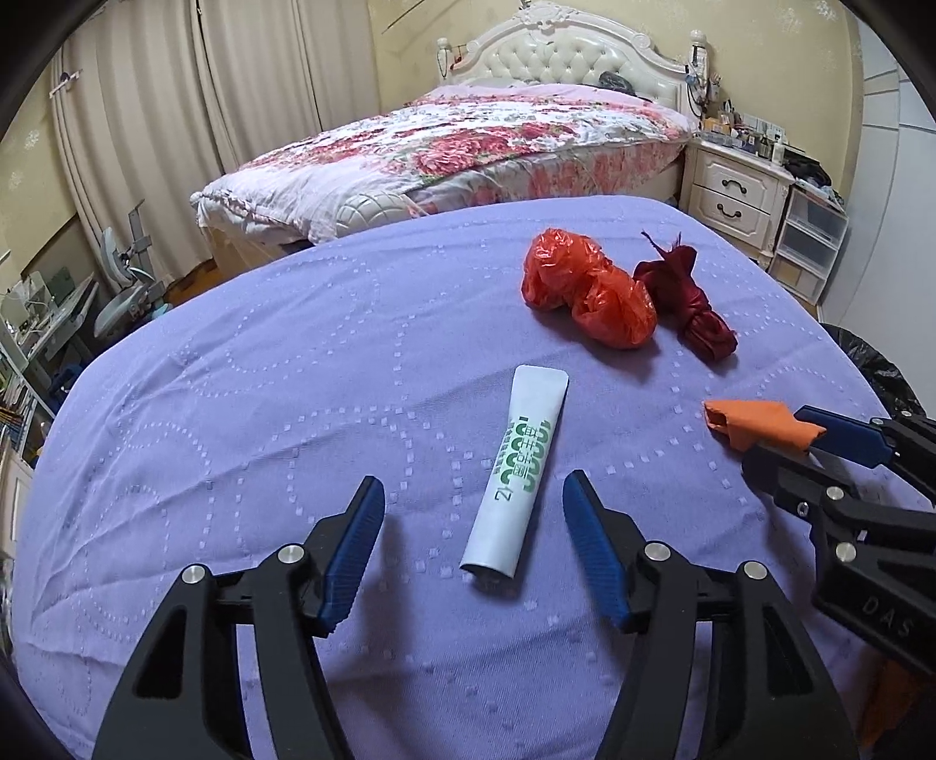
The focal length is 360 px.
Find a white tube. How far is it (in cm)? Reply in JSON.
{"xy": [495, 542], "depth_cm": 10.5}
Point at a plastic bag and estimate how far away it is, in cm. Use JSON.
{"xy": [567, 268], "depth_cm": 15.5}
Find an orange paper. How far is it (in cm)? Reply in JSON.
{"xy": [749, 423], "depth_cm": 10.9}
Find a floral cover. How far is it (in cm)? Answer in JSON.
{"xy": [463, 146], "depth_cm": 49.5}
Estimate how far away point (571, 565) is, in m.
0.105
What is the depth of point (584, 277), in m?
0.154
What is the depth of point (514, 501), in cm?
11.4
